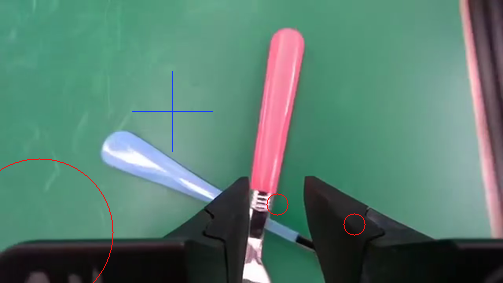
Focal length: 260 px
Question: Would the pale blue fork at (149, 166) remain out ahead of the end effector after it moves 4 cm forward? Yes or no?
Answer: No

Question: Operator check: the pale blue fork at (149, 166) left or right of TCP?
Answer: left

